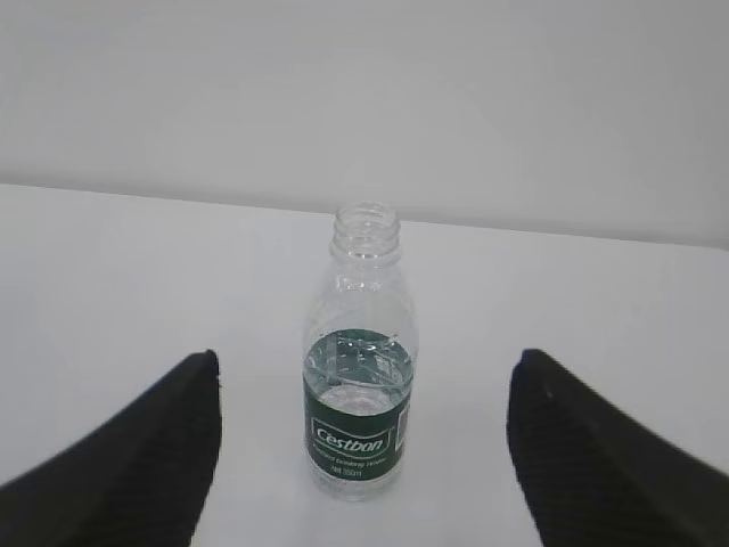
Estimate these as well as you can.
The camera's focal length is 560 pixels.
> How far back from the lens is the bottle?
~0.258 m
> For a two-finger grasp, how wide is the bottle?
~0.055 m
